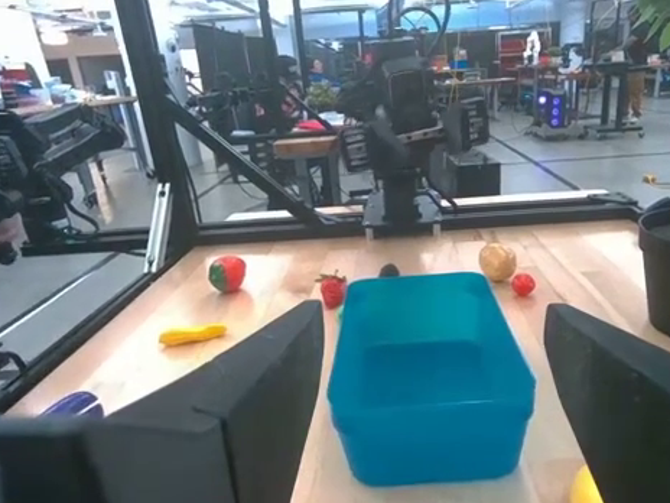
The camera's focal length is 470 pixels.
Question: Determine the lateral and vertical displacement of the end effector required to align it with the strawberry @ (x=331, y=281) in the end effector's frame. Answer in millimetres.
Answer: Left: 77 mm; down: 159 mm

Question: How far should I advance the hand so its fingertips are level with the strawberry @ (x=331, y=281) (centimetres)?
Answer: 40.1 cm

